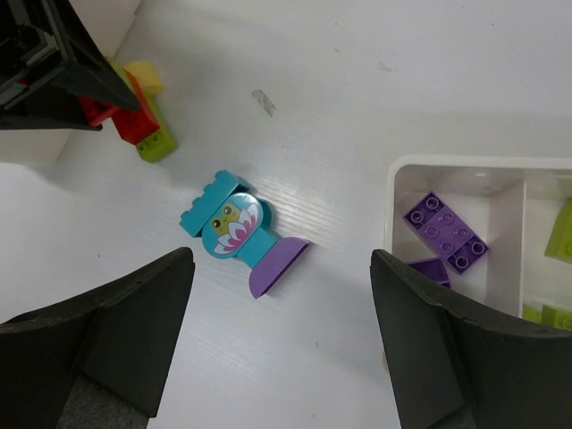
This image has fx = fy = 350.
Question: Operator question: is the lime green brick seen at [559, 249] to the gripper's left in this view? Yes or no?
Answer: no

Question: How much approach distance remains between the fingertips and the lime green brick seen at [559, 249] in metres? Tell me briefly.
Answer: 0.067 meters from the fingertips.

